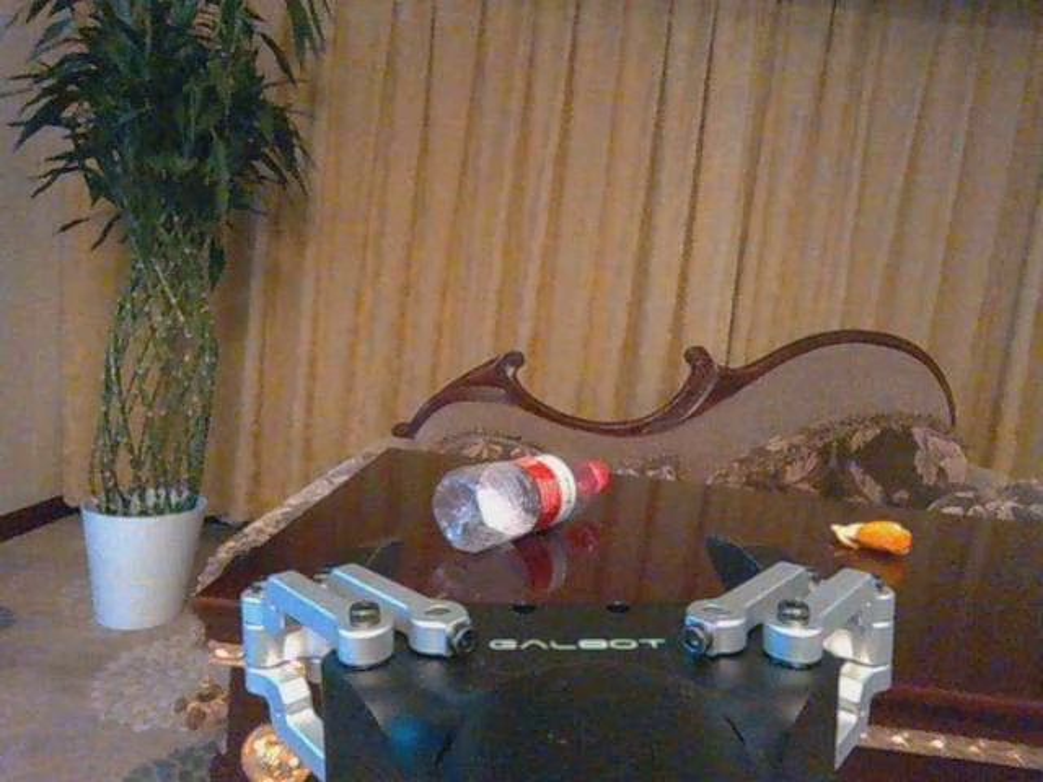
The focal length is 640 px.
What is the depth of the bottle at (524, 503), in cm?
52.8
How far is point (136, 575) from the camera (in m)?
1.786
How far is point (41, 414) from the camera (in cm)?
241.5
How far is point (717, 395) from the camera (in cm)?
195.8
